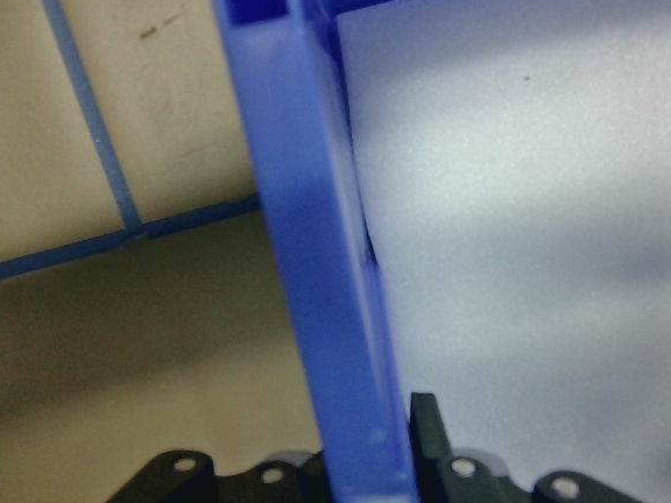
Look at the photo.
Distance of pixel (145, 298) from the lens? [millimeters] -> 326 mm
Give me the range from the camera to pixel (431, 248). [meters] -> 0.241 m
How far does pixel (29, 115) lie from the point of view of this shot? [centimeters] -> 30.2 cm
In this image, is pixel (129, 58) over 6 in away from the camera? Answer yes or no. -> yes
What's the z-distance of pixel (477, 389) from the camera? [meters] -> 0.257 m
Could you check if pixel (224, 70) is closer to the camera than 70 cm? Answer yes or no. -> yes
